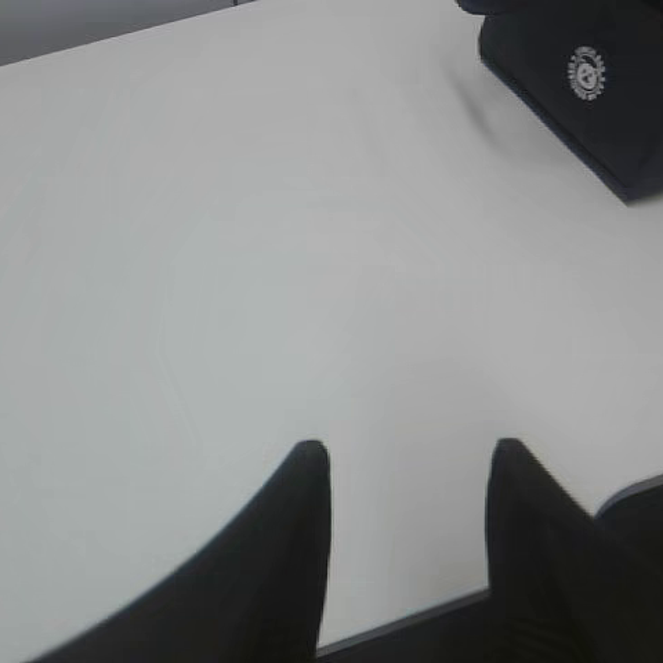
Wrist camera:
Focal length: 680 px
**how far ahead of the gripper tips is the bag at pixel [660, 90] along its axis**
32.3 cm along the approach axis.

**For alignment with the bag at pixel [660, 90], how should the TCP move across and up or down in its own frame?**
In the tool frame, pointing the fingers straight at the bag at pixel [660, 90] calls for a shift of 15.1 cm to the right and 5.2 cm up.

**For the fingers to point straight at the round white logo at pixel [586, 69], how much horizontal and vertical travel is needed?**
Roughly 12.2 cm to the right and 6.1 cm up.

